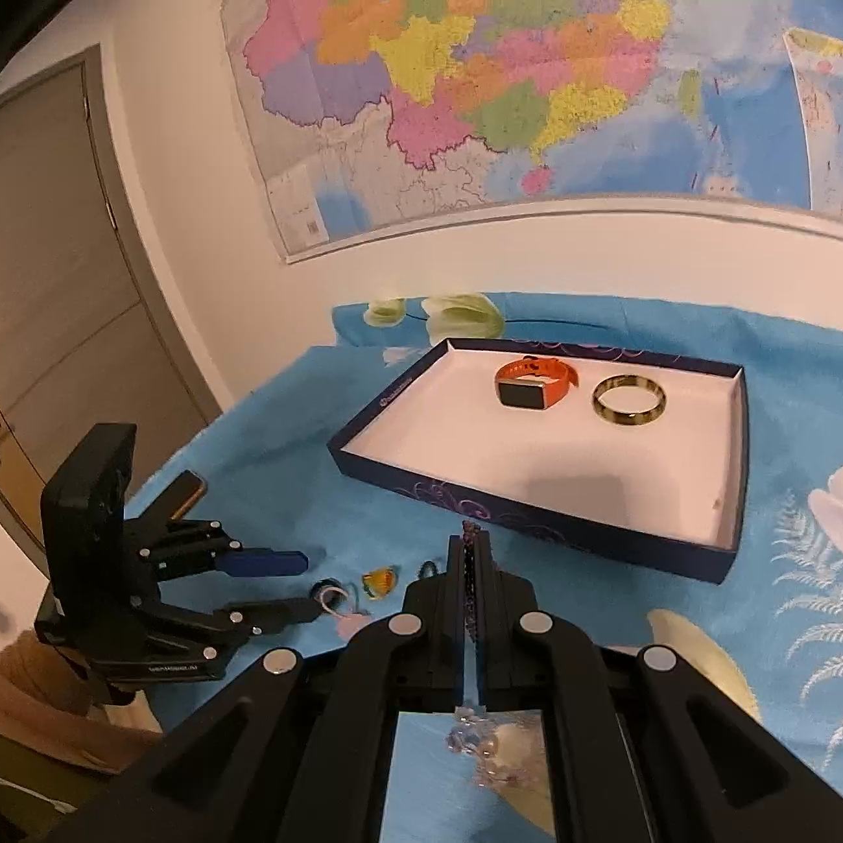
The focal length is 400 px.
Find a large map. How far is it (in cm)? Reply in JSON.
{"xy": [384, 112], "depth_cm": 35.0}
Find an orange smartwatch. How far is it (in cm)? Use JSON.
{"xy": [521, 393], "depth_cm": 32.4}
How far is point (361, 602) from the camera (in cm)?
22.5
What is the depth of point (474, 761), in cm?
14.0
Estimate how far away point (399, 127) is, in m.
0.36
